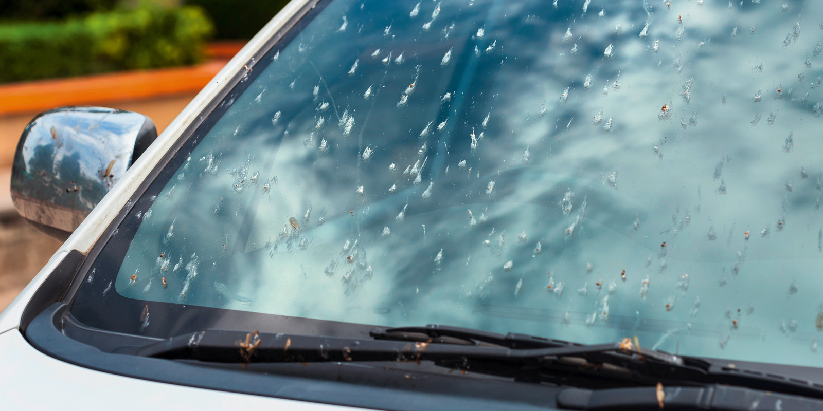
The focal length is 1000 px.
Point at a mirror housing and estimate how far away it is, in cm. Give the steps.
Location: (74, 164)
Opposite edges: (18, 211), (137, 113)
Apparent span = sqrt((137 - 18)**2 + (211 - 113)**2) = 154 px
Physical span ~ 21.9 cm
Depth = focal length * physical span / apparent span = 1000 * 21.9 / 154 = 142.2 cm
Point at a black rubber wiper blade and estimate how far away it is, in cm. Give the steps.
Location: (355, 349)
Opposite edges: (141, 349), (676, 357)
Apparent span = sqrt((676 - 141)**2 + (357 - 349)**2) = 535 px
Physical span ~ 54.3 cm
Depth = focal length * physical span / apparent span = 1000 * 54.3 / 535 = 101.5 cm
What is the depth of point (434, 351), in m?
0.987
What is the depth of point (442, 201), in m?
1.121
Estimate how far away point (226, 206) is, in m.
1.185
